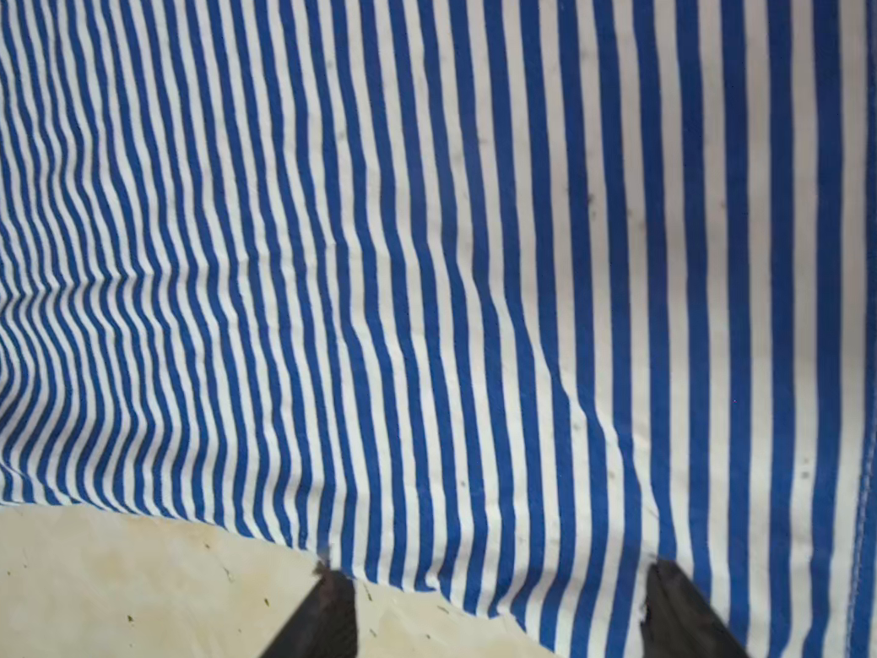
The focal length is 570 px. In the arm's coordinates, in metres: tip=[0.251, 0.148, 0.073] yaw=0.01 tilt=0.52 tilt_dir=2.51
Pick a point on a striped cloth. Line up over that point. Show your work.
Striped cloth: at (382, 154)
Going straight down, the gripper lands at: (590, 440)
Gap right in the image ≈ -0.060 m
Gap up in the image ≈ 0.070 m
Image right, in the arm's axes = (cos(yaw), sin(yaw)) = (cos(0.01), sin(0.01)) = (1.000, 0.010)
Image up, in the arm's axes = (-sin(yaw), cos(yaw)) = (-0.010, 1.000)
Move = gap right × image right + gap up × image up = -0.060 × (1.000, 0.010) + 0.070 × (-0.010, 1.000) = (-0.061, 0.069) m
New position = tip + move = (0.251, 0.148) + (-0.061, 0.069) = (0.190, 0.217) m
Distance to move = √((-0.061)² + 0.069²) = 0.092 m
Lined up before moving (within 0.02 m)? 0.092 ≥ 0.02, so no
